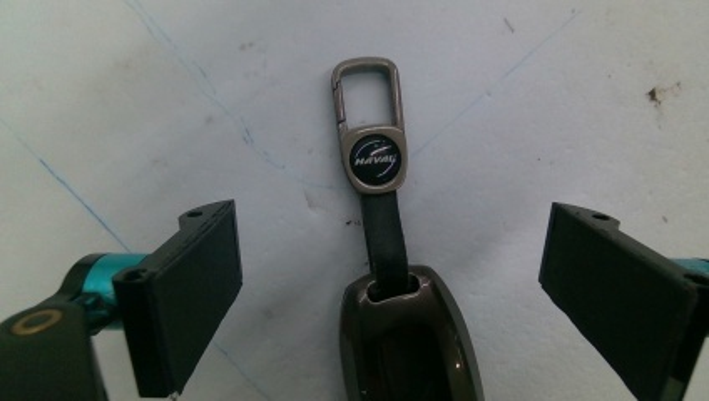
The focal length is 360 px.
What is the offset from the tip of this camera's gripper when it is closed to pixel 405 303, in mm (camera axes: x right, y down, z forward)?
(5, 24, -6)

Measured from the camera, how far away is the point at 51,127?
114mm

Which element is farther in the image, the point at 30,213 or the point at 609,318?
the point at 30,213

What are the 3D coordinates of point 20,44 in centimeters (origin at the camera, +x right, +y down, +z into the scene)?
(-10.4, -4.9, 11.2)

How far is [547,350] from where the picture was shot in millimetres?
128

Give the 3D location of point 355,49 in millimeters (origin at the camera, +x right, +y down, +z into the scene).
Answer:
(1, -50, 120)

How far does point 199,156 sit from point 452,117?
0.085 metres

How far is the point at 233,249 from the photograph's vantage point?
0.091 m

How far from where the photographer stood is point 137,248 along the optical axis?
117 millimetres

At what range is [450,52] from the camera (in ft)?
0.401

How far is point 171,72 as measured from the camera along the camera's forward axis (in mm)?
116

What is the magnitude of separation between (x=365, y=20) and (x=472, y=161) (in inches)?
2.33

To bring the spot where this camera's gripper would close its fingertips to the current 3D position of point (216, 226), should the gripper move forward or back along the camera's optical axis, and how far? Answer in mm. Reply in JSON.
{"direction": "back", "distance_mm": 30}

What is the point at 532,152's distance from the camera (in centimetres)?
12.5

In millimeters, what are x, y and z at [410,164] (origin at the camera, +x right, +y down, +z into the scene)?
(19, -12, 122)

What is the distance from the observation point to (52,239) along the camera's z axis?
0.115 meters

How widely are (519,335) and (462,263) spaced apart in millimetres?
34

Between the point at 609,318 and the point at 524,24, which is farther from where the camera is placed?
the point at 524,24

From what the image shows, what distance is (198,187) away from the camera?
118mm

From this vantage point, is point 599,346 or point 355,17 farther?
point 355,17

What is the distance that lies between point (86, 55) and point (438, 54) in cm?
11.4

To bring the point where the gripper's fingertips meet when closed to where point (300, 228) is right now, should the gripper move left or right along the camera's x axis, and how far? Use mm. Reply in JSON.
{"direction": "left", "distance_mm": 28}

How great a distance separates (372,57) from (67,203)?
108mm

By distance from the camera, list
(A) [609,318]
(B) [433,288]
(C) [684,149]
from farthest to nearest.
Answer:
(C) [684,149], (B) [433,288], (A) [609,318]

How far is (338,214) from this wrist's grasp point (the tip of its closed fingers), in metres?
0.018

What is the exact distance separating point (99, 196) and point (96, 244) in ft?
0.052

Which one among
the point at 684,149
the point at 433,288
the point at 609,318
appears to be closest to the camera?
the point at 609,318
